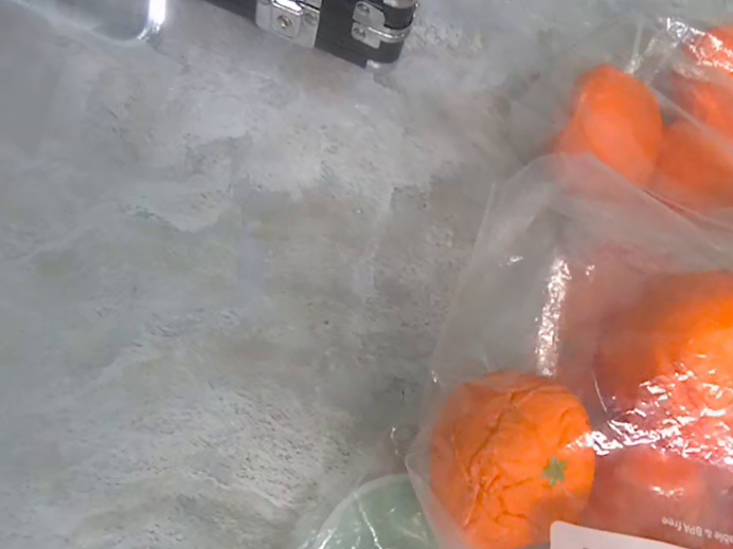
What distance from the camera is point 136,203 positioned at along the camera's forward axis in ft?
1.144

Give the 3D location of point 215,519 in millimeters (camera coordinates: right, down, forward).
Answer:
(-58, 92, 299)

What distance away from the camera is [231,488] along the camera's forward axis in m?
0.305

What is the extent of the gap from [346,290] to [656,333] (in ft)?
0.500

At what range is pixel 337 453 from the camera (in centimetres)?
31.8

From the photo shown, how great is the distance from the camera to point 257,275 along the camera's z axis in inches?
13.58

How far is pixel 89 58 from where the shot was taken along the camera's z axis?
37.4 cm

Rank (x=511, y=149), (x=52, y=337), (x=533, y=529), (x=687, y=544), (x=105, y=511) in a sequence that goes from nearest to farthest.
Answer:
(x=687, y=544) → (x=533, y=529) → (x=105, y=511) → (x=52, y=337) → (x=511, y=149)

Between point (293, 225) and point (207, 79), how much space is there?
74 millimetres

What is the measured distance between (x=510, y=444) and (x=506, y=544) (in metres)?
0.034

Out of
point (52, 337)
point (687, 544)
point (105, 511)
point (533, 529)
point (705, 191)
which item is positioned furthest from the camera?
point (705, 191)

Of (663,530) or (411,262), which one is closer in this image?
(663,530)

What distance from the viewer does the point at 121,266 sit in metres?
0.336

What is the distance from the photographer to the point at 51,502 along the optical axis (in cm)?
29.4

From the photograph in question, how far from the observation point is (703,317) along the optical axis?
23.8 cm

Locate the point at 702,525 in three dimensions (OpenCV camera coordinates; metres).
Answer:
(0.114, 0.080, 0.218)

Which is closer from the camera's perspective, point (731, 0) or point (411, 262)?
point (411, 262)

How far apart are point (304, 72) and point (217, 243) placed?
0.099 meters

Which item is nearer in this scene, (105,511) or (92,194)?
(105,511)

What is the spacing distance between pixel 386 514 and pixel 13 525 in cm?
13.0

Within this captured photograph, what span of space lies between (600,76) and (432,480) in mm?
208

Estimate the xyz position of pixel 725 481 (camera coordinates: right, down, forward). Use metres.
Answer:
(0.126, 0.068, 0.226)

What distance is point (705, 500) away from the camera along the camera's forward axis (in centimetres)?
22.3
